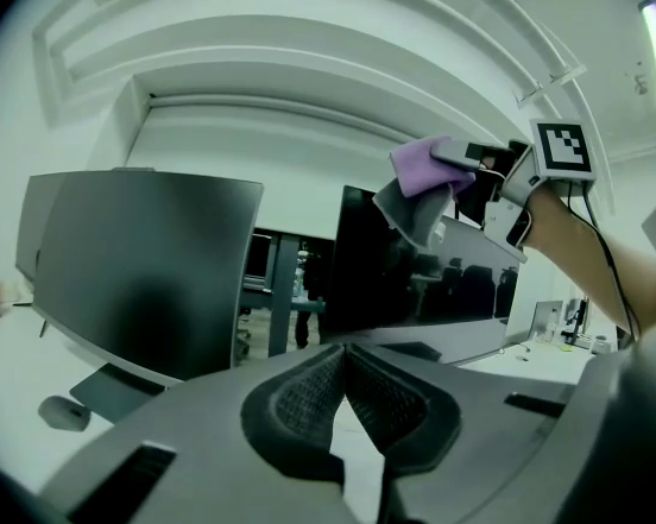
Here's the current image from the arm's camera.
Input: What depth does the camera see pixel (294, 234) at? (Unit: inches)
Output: 29.4
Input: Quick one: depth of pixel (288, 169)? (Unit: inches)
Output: 28.0
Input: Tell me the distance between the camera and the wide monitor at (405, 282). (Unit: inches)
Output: 13.1
